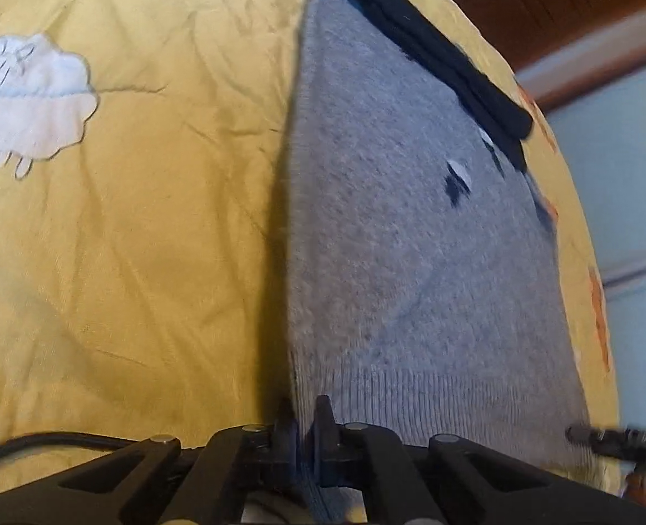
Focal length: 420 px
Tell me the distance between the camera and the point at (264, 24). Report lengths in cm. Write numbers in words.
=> twenty-three centimetres
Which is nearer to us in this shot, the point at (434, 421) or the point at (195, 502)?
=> the point at (195, 502)
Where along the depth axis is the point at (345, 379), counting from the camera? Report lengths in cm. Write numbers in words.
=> seventeen centimetres
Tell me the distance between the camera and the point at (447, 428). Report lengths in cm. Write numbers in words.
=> twenty-one centimetres
